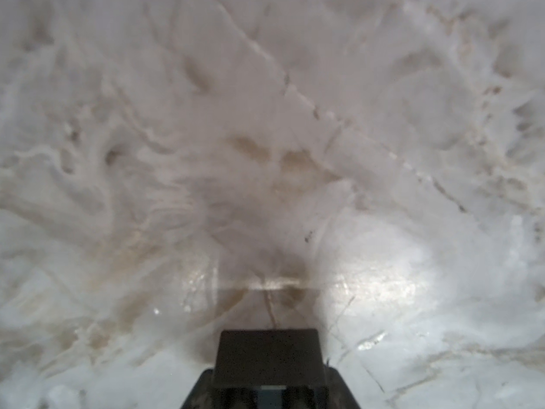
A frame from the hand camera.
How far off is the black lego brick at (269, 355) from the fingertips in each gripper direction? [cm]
left: 0.1 cm, up: 1.8 cm, back: 0.5 cm
